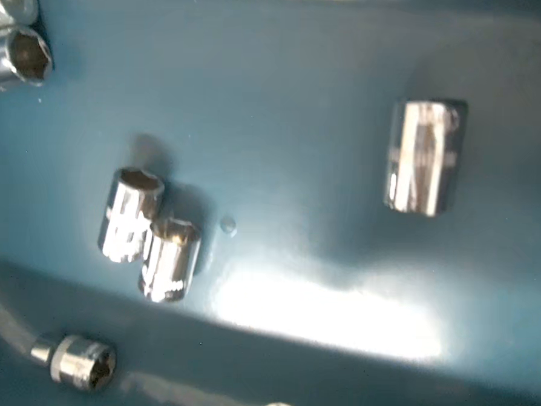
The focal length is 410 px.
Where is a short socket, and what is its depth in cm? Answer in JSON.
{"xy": [136, 194], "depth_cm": 12.5}
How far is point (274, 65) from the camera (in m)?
0.114
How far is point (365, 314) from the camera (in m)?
0.128
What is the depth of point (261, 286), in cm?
13.4
